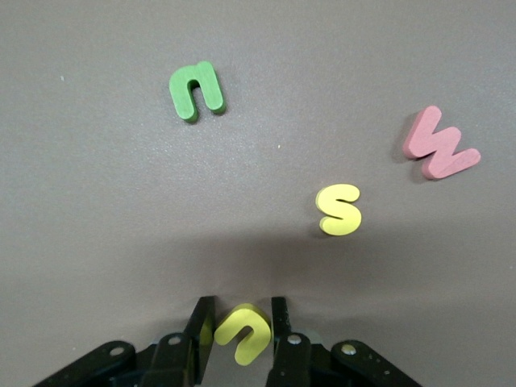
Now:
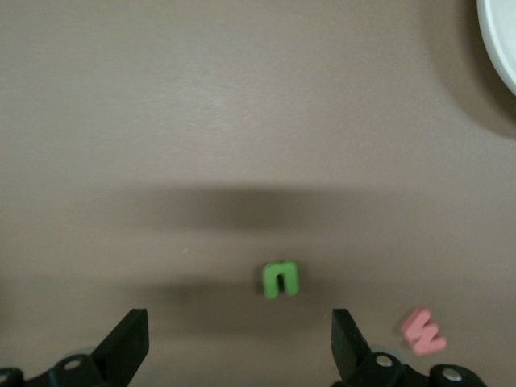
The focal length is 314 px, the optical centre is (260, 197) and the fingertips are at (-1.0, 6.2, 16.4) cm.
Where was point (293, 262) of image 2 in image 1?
[209, 62]
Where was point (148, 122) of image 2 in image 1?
out of view
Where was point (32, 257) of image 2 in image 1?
out of view
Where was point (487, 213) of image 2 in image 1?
out of view
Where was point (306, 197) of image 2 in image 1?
out of view
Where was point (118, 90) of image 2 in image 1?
out of view
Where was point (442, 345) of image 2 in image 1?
[474, 157]
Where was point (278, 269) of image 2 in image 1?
[189, 74]
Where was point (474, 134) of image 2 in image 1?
out of view
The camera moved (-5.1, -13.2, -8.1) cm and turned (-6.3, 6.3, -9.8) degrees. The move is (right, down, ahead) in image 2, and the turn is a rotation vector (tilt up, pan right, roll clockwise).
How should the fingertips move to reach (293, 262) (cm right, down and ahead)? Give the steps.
In image 1: (209, 62)
Lens distortion: small
With the camera's turn undone = (209, 62) rotated by (6.3, -6.3, 9.8) degrees = (198, 5)
Shift in y = 5 - 262 = -257 px
Pixels from centre = 5 - 197 = -192 px
Depth = (focal length * move down - pixels from centre * move ahead) / shift = (314 * (-13.2) - (-192) * (-8.1)) / (-257) = (-4144.8 - 1555.2) / (-257) = -5700 / (-257) = 22.2 cm
Right of the camera = (x - centre x) * depth / focal length = (293 - 260) * 22.2 / 314 = 2.3 cm
Down from the camera = (y - centre y) * depth / focal length = (262 - 197) * 22.2 / 314 = 4.6 cm
Offset = (right, down, depth) - fingertips = (2.3, 4.6, 22.2) - (-1.0, 6.2, 16.4) = (3.3, -1.6, 5.8) cm
Between the fingers? no
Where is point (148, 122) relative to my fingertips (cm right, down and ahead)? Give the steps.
In image 1: out of view, so can't triangulate
Depth ≈ 20.4 cm
Right of the camera = (x - centre x) * depth / focal length = (148 - 260) * 20.4 / 314 = -7.3 cm
Down from the camera = (y - centre y) * depth / focal length = (122 - 197) * 20.4 / 314 = -4.9 cm
Offset = (right, down, depth) - fingertips = (-7.3, -4.9, 20.4) - (-1.0, 6.2, 16.4) = (-6.3, -11.1, 4.0) cm
Between the fingers? no
